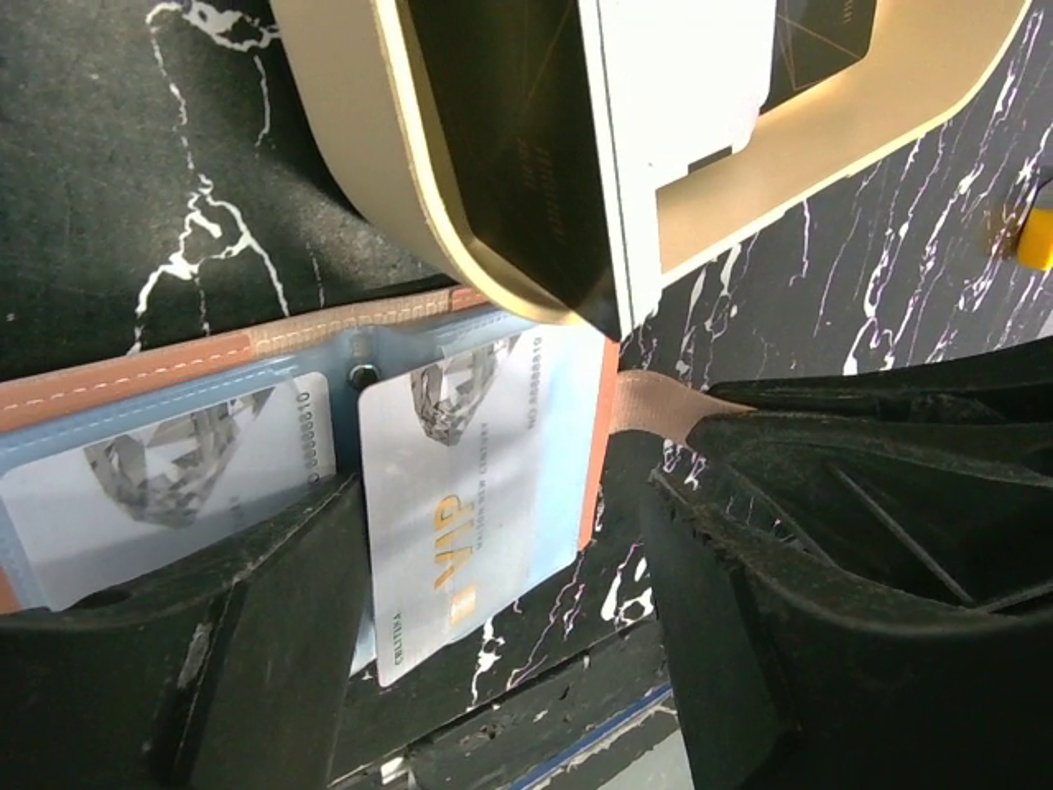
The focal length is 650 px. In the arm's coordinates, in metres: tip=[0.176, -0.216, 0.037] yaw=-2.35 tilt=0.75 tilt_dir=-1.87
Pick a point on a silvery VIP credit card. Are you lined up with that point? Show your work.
Silvery VIP credit card: pixel (461, 492)
Where the gripper would land if lowered straight down: (484, 464)
Error right in the image ≈ -0.008 m
Error up in the image ≈ -0.005 m
Image right, in the arm's axes = (cos(yaw), sin(yaw)) = (cos(-2.35), sin(-2.35)) = (-0.703, -0.711)
Image up, in the arm's axes = (-sin(yaw), cos(yaw)) = (0.711, -0.703)
Move = error right * image right + error up * image up = -0.008 * (-0.703, -0.711) + (-0.005) * (0.711, -0.703) = (0.002, 0.009) m
Goal = tip + move = (0.176, -0.216) + (0.002, 0.009) = (0.178, -0.207) m
Distance to move = sqrt(0.002^2 + 0.009^2) = 0.009 m
Lined up (within 0.02 m)? 0.009 < 0.02, so yes
